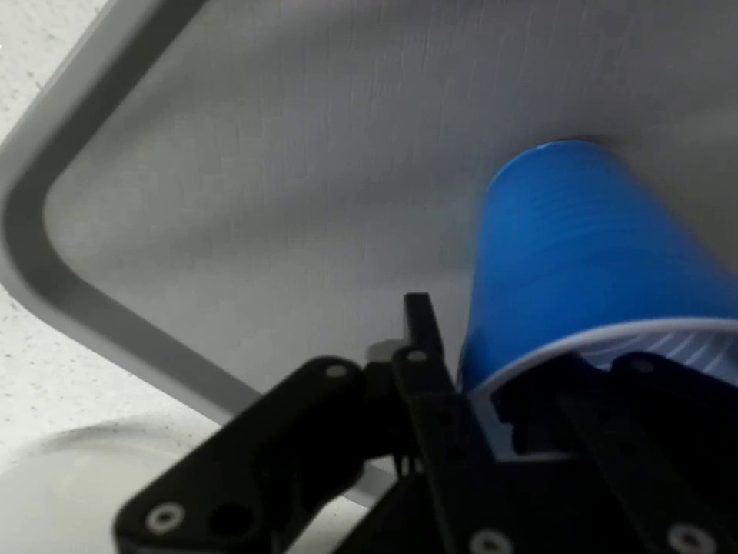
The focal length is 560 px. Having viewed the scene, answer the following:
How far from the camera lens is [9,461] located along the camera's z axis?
33.6cm

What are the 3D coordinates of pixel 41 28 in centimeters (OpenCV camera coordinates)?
(-11.1, -8.4, 18.7)

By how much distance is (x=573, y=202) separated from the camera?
16.2cm

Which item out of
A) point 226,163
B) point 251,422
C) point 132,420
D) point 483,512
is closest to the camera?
point 483,512

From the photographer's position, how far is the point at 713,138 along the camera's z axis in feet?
0.698

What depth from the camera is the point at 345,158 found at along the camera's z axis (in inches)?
8.50

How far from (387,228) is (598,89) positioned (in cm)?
9.2

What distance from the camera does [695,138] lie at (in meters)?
0.213

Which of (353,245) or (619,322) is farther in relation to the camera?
(353,245)

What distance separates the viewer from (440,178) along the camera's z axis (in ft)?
0.726

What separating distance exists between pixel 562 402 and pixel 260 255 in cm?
16.5

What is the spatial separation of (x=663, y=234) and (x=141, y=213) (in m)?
0.188

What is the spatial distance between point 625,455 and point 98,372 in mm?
271

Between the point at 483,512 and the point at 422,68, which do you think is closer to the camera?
the point at 483,512

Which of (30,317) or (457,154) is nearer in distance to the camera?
(457,154)

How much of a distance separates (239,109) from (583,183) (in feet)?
0.395

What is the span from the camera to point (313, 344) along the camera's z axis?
275 mm

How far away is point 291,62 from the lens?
19.4cm

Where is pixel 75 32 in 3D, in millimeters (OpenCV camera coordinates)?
(-99, -83, 188)

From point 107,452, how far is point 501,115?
25.9cm

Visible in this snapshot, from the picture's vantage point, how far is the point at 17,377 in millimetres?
291

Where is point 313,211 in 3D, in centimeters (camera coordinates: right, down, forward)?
(-2.3, -2.7, 23.0)

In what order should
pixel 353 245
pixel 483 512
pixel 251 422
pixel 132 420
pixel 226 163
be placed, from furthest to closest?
pixel 132 420 → pixel 353 245 → pixel 226 163 → pixel 251 422 → pixel 483 512
